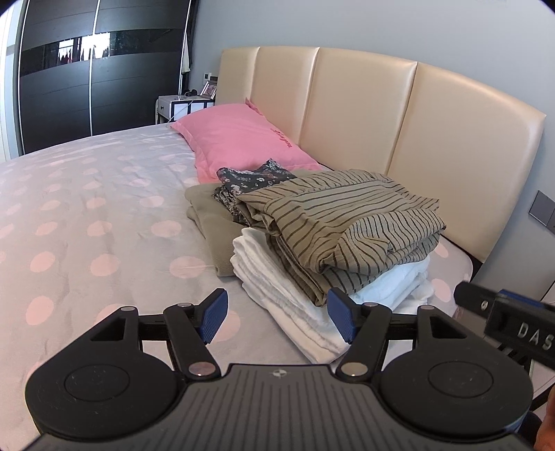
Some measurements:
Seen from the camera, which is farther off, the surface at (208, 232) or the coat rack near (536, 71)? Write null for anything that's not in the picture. null
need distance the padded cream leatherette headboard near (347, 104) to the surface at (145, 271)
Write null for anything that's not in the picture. 0.863 metres
